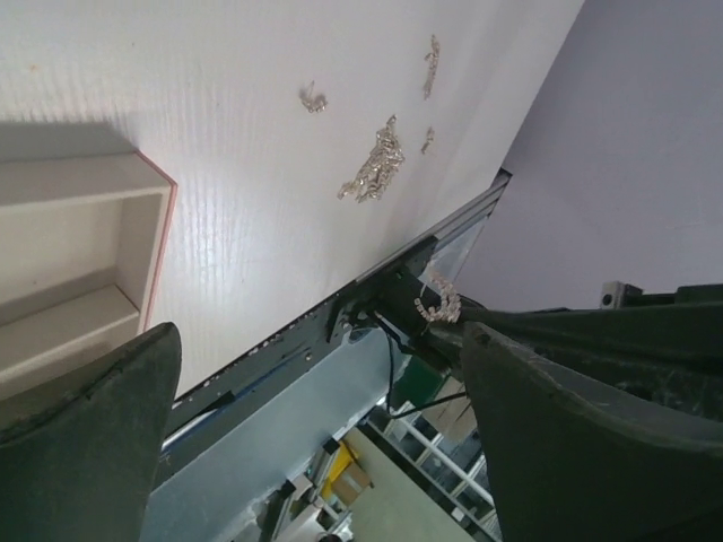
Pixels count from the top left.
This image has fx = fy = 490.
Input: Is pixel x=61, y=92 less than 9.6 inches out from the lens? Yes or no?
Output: yes
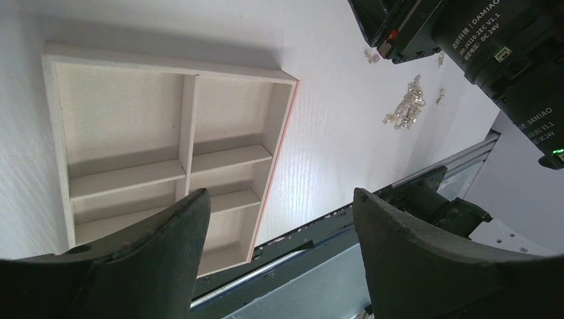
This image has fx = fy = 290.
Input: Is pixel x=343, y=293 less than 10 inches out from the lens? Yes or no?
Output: no
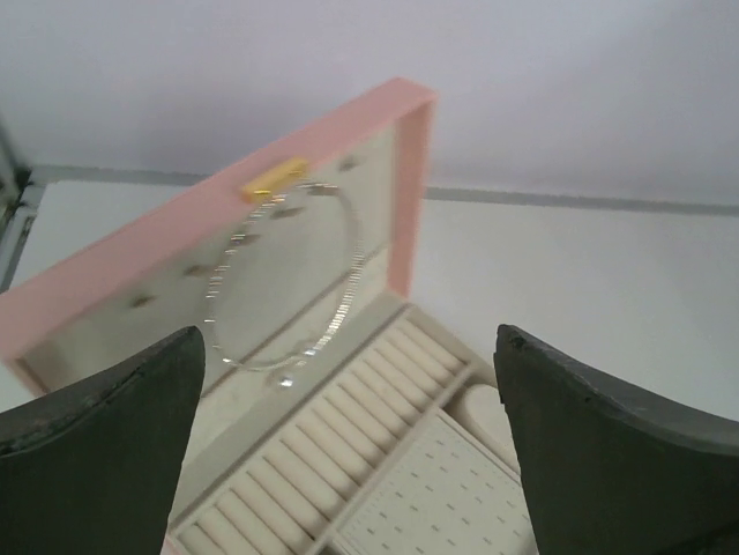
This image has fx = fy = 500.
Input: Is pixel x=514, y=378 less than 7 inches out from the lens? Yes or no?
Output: yes
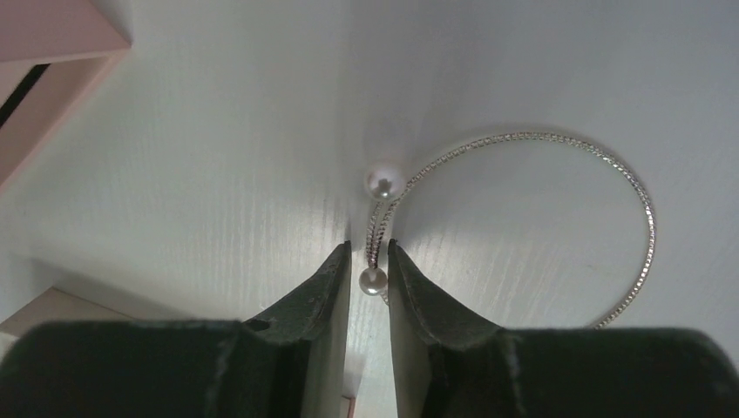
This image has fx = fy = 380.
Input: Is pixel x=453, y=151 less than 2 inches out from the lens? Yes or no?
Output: no
